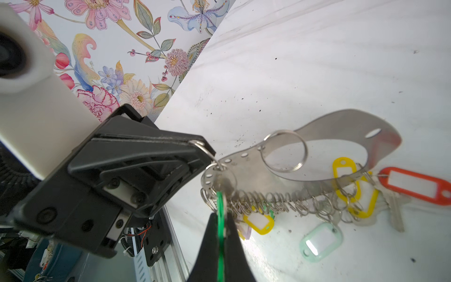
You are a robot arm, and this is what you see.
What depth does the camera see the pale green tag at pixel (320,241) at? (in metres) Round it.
0.18 metres from the camera.
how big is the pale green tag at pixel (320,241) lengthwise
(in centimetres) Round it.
About 5 centimetres, I think.
